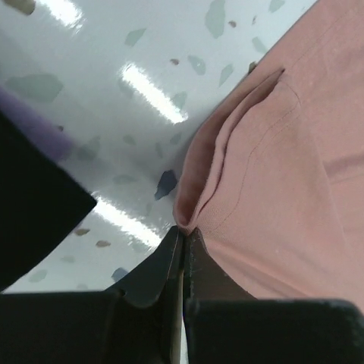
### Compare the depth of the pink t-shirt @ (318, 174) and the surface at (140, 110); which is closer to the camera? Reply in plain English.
The surface at (140, 110) is closest.

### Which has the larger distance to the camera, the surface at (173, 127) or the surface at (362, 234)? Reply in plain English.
The surface at (362, 234) is deeper.

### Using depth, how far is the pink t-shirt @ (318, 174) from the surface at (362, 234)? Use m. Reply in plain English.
That's roughly 0.087 m.

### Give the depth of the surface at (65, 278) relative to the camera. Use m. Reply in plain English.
It's roughly 0.193 m from the lens.

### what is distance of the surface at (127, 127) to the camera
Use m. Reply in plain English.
Estimated at 0.174 m.

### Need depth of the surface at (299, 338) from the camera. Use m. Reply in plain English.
Around 0.030 m.

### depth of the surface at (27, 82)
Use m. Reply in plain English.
The surface at (27, 82) sits about 0.151 m away.

